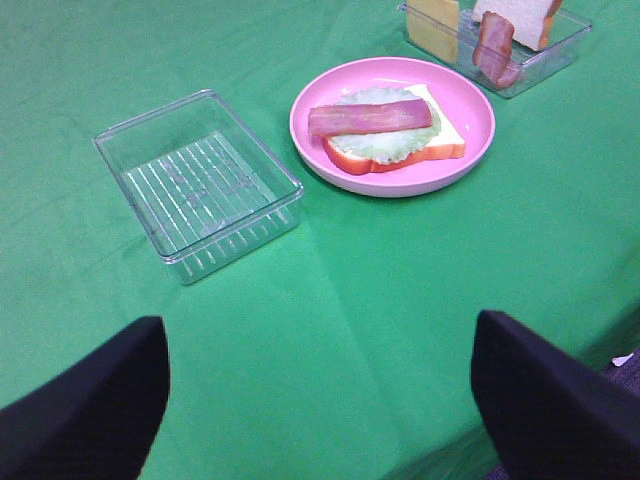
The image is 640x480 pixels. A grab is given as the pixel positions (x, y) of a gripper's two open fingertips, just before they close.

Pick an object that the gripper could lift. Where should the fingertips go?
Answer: [[235, 166], [272, 143]]

